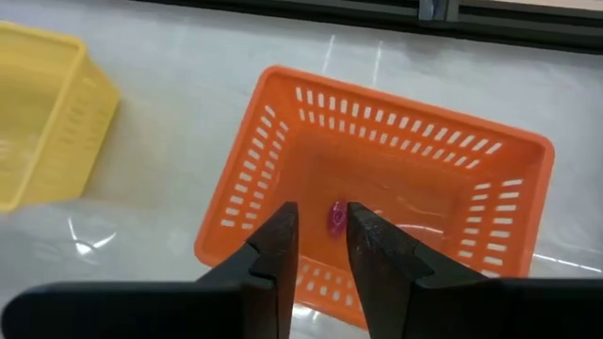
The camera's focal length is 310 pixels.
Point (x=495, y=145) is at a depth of 16 cm.
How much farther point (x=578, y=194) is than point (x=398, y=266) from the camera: 13 cm.
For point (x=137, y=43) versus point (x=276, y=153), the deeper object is point (x=137, y=43).
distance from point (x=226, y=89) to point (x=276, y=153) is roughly 7 cm
